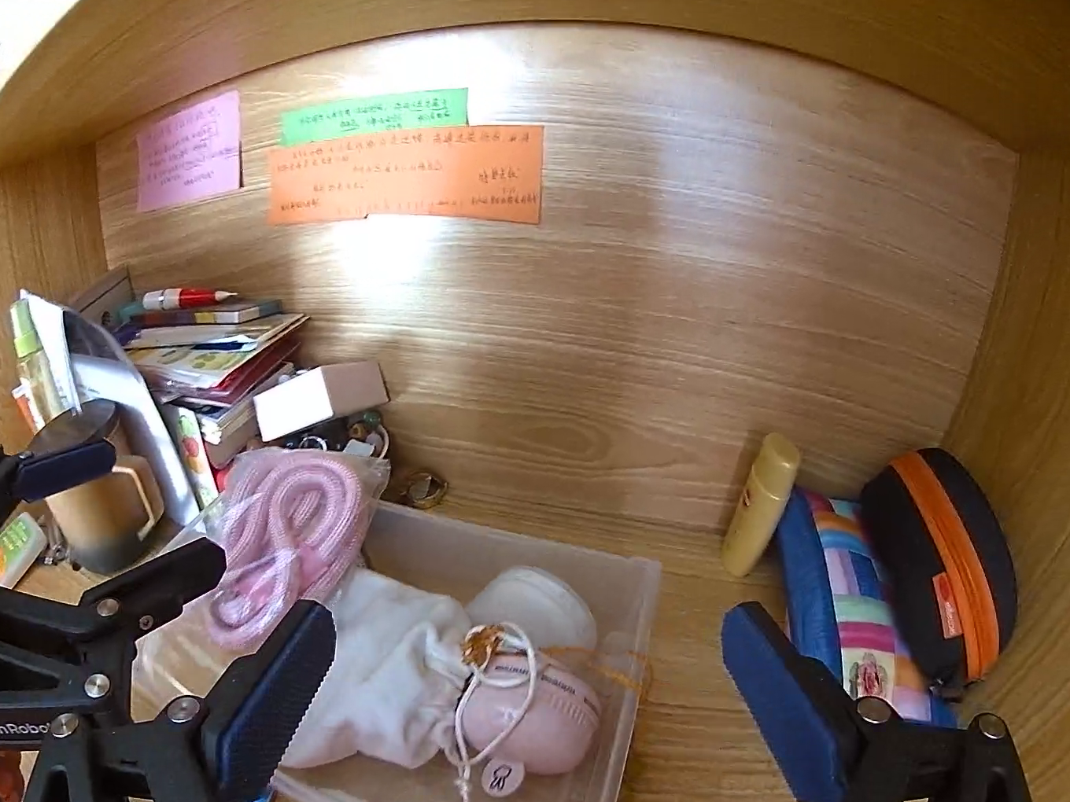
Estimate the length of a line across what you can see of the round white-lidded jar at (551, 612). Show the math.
True span ≈ 5.9 cm
Edge pixels: (484, 587), (597, 629)
Span in the image = √((597 − 484)² + (629 − 587)²) = 121 px
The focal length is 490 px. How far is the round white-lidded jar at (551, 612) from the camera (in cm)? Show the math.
Distance from the camera = focal length × true span / span in the image = 490 × 5.9 / 121 = 23.9 cm
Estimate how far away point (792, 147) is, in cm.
20.1
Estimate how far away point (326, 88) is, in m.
0.230
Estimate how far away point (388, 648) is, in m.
0.197
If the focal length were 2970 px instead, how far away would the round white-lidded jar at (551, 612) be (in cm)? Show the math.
Distance from the camera = focal length × true span / span in the image = 2970 × 5.9 / 121 = 144.8 cm
